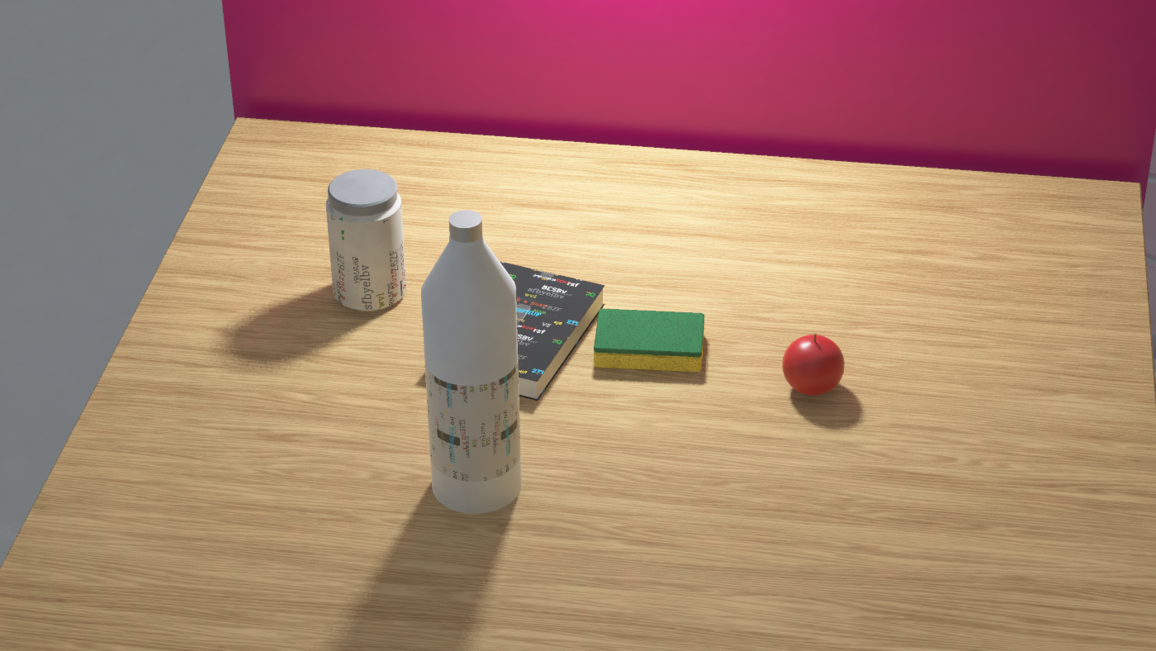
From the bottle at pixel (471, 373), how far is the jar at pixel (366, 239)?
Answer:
Around 0.36 metres, point to point.
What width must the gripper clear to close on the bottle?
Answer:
I'd estimate 0.09 metres.
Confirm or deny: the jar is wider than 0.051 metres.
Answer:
Yes
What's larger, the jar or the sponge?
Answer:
The jar is bigger.
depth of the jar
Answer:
2.50 metres.
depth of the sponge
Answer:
The camera is 2.47 metres from the sponge.
